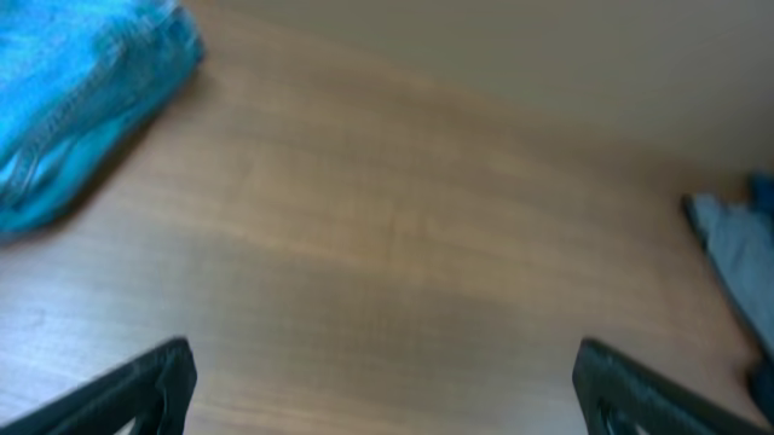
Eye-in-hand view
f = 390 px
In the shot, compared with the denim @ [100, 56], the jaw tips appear lower.
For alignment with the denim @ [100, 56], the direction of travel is left.
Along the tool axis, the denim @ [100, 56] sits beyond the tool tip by 29.9 cm.
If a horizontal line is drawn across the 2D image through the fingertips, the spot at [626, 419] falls below it.
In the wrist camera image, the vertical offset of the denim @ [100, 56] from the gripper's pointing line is 5.0 cm up.
